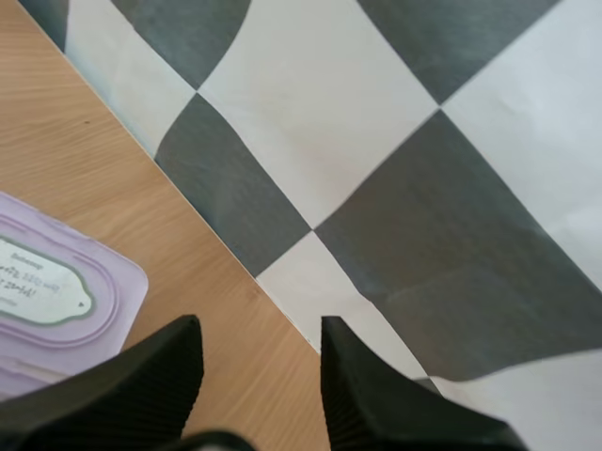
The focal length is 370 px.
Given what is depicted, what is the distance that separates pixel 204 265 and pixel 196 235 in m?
0.031

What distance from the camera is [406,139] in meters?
0.204

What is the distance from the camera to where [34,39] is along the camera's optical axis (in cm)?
34.3

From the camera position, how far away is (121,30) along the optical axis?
31.2 cm

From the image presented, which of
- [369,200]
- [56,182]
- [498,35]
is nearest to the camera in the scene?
[498,35]

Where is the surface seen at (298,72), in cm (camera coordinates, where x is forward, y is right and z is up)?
(24.5, -0.3, 10.6)

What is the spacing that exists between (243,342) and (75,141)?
0.225m

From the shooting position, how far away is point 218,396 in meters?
0.271

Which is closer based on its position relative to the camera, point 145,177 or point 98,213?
point 98,213

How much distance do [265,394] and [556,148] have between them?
0.852ft

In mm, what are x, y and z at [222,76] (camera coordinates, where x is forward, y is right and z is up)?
(293, -65, 124)

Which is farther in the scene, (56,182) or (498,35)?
(56,182)

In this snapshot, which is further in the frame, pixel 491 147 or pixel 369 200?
pixel 369 200

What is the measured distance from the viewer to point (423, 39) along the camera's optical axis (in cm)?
17.7

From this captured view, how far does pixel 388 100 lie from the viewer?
20.2 centimetres

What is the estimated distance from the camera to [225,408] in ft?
0.883

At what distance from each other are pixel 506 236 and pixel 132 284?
20.8cm

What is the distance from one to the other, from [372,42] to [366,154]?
6.4cm

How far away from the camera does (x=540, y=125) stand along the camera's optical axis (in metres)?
0.164

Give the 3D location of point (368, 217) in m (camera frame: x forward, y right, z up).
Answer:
(0.257, 0.046, 0.008)

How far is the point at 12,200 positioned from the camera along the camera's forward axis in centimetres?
18.3

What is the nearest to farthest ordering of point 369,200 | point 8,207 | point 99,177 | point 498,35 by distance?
point 498,35, point 8,207, point 369,200, point 99,177

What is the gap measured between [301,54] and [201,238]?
0.604ft
